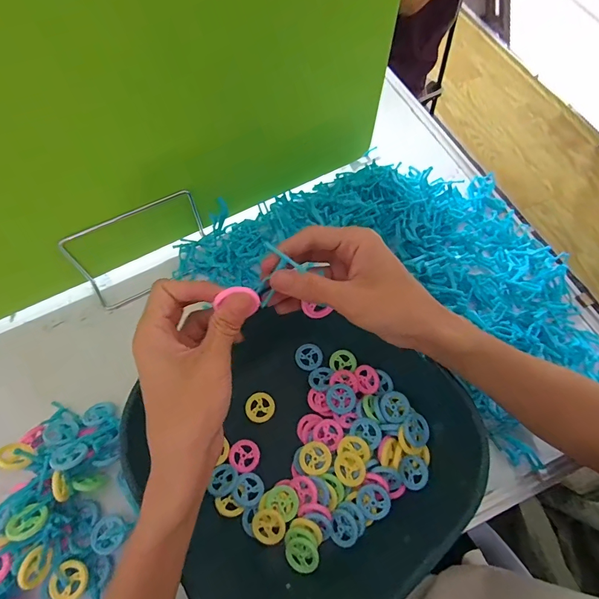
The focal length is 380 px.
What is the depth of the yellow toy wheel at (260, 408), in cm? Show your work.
Opposite edges: (260, 391), (260, 423)
True span ≈ 3.3 cm
Span in pixels = 423 − 391 = 32 px
Distance from the camera = focal length × true span ÷ span in pixels = 380 × 3.3 ÷ 32 = 39.2 cm
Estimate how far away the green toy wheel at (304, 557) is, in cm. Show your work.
Opposite edges: (302, 536), (302, 574)
True span ≈ 3.3 cm
Span in pixels = 574 − 536 = 38 px
Distance from the camera = focal length × true span ÷ span in pixels = 380 × 3.3 ÷ 38 = 33.0 cm
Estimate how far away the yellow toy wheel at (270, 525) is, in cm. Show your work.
Opposite edges: (268, 508), (268, 545)
True span ≈ 3.3 cm
Span in pixels = 545 − 508 = 37 px
Distance from the camera = focal length × true span ÷ span in pixels = 380 × 3.3 ÷ 37 = 33.9 cm
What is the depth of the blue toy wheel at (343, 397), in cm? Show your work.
Opposite edges: (340, 383), (340, 414)
True span ≈ 3.2 cm
Span in pixels = 414 − 383 = 31 px
Distance from the camera = focal length × true span ÷ span in pixels = 380 × 3.2 ÷ 31 = 39.2 cm
